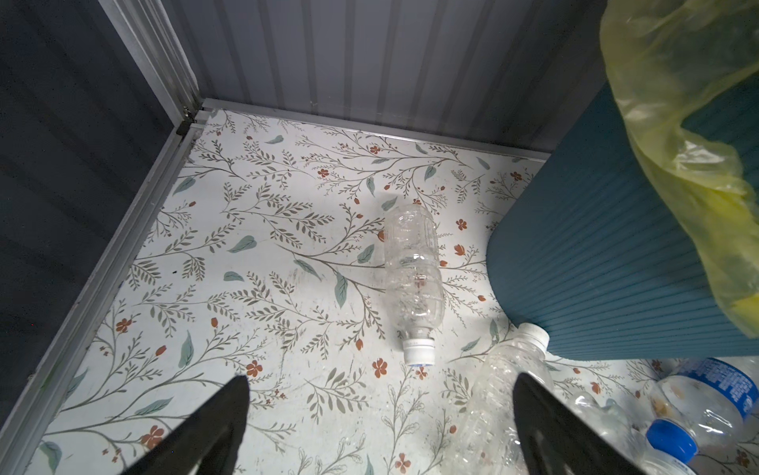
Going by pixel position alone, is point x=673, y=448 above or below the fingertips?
below
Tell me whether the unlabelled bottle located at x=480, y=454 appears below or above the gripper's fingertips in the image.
below
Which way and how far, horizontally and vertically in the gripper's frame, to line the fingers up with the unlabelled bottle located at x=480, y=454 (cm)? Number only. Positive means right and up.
10.2, -20.8
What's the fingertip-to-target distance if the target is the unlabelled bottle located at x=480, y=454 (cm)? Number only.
24.6
